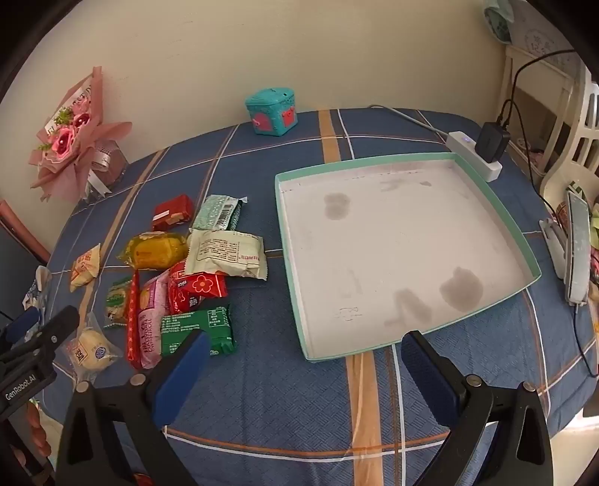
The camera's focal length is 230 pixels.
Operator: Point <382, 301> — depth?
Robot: Depth: 21.6 centimetres.
